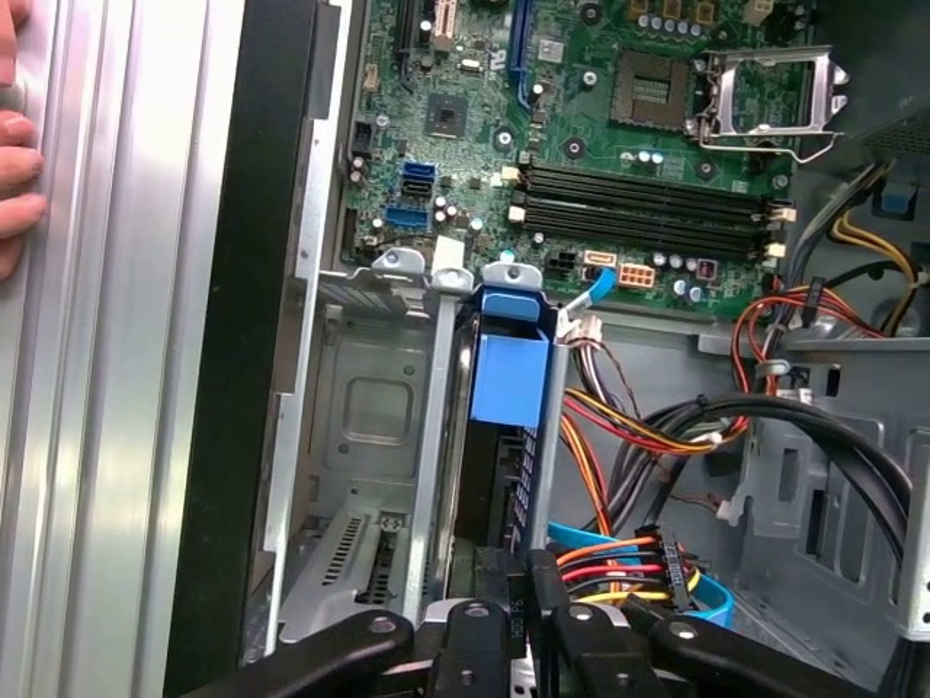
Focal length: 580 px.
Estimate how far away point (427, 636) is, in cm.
11.1
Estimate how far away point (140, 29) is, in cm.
32.5
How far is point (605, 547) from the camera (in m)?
0.177
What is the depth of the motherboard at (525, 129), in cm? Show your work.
True span ~ 24.9 cm
Opposite edges: (357, 109), (792, 163)
Span in the image = sqrt((792 - 357)**2 + (163 - 109)**2) = 438 px
Depth = focal length * true span / span in the image = 580 * 24.9 / 438 = 33.0 cm
